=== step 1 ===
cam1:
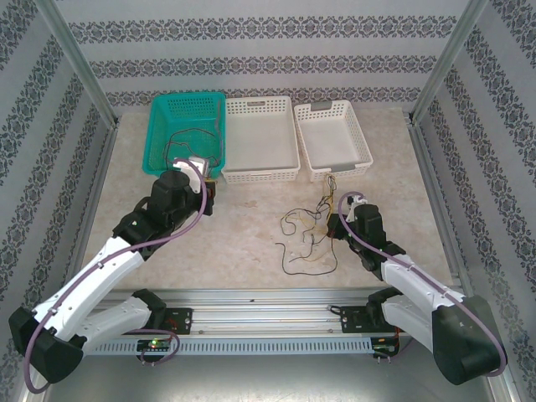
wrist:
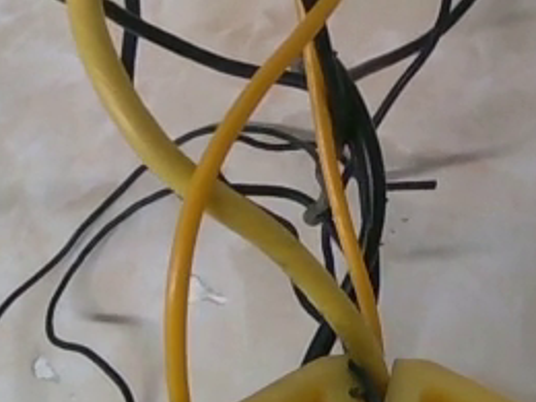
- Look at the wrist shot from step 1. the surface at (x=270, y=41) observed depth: 21.2 cm
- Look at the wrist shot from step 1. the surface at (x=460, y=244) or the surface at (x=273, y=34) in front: the surface at (x=460, y=244)
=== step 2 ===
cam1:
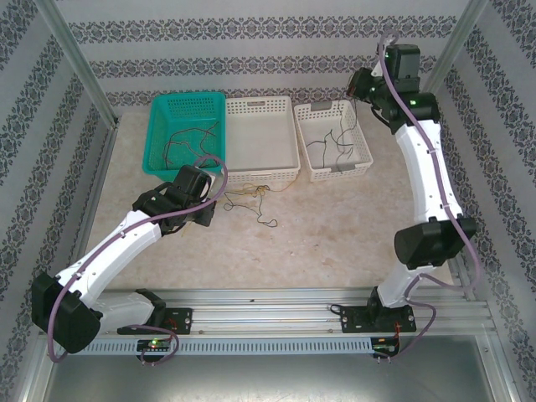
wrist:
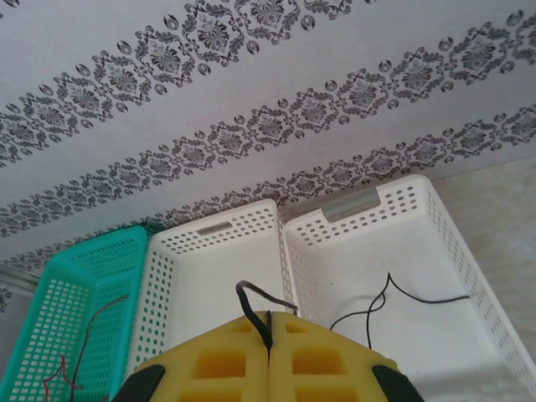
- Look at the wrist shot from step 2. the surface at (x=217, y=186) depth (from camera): 52.5 cm
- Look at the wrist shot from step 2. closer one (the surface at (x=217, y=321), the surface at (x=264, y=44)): the surface at (x=264, y=44)
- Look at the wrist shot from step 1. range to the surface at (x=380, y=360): 8.9 cm
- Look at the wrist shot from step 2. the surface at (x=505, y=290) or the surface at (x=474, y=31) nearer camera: the surface at (x=474, y=31)
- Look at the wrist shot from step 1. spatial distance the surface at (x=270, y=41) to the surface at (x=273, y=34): 0.3 cm
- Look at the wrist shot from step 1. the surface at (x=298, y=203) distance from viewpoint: 19.4 cm
